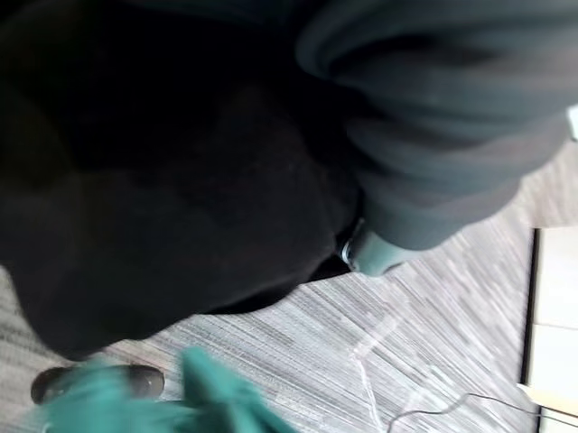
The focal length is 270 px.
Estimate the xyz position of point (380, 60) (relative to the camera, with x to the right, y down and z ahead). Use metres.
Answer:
(0.019, -0.037, 0.062)

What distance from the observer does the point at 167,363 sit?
0.516 metres

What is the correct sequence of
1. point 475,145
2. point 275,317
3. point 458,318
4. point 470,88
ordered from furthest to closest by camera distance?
1. point 458,318
2. point 275,317
3. point 475,145
4. point 470,88

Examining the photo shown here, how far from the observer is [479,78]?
0.058 m

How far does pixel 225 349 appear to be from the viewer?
1.856 ft

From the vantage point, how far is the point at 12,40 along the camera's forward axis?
0.326 ft

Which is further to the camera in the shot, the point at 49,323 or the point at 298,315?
the point at 298,315

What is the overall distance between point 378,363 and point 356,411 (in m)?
0.146

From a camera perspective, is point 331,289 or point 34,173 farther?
point 331,289

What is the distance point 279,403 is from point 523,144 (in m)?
0.711

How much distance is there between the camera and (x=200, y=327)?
1.776 ft

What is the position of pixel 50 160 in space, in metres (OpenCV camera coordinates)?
(-0.103, -0.027, 0.114)

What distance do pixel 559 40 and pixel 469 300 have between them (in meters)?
1.335

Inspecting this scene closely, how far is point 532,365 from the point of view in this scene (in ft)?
4.775

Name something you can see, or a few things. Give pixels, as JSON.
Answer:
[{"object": "black cloth", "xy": [162, 198]}]

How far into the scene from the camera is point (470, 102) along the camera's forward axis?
6.5 centimetres

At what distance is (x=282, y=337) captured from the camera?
25.26 inches

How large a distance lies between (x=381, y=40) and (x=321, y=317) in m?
0.710
